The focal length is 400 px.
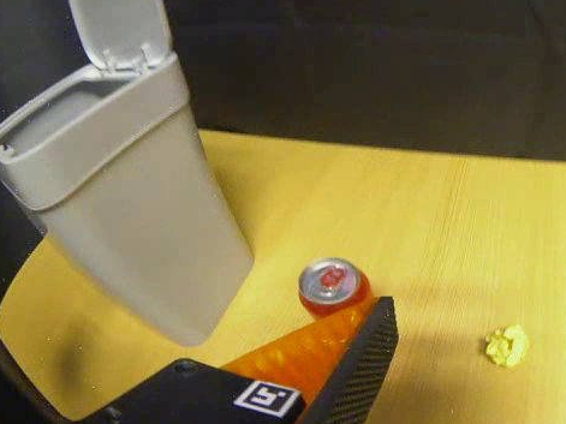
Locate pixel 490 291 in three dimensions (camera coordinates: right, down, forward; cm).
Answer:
(20.9, 10.4, 36.0)

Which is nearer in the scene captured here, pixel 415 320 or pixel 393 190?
pixel 415 320

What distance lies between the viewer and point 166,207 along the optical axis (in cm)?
36.4

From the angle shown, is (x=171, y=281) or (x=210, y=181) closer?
(x=171, y=281)

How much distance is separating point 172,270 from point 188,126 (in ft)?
0.51

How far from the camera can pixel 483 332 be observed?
0.33 m

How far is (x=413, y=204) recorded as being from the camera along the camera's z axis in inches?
19.51

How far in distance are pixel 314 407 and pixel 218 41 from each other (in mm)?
626

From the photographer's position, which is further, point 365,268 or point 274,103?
point 274,103

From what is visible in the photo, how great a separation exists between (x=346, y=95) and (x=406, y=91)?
0.322ft

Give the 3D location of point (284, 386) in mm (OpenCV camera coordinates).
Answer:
(-6, 57, 103)

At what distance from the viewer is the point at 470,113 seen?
485 mm

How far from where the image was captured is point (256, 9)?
500mm

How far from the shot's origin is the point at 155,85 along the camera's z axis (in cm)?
31.8

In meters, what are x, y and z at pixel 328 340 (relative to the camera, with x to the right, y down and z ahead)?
(0.012, 0.051, 0.129)

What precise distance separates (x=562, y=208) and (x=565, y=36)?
0.862 ft

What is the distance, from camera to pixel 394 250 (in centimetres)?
44.6

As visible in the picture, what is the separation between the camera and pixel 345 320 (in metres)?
0.14

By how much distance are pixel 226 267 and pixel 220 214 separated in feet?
0.23

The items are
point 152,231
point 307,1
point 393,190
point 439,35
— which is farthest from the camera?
point 393,190

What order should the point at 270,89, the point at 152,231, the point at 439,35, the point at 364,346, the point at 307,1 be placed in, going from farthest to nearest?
the point at 270,89
the point at 307,1
the point at 439,35
the point at 152,231
the point at 364,346

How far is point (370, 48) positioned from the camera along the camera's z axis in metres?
0.47

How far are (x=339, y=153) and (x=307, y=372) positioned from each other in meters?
0.56
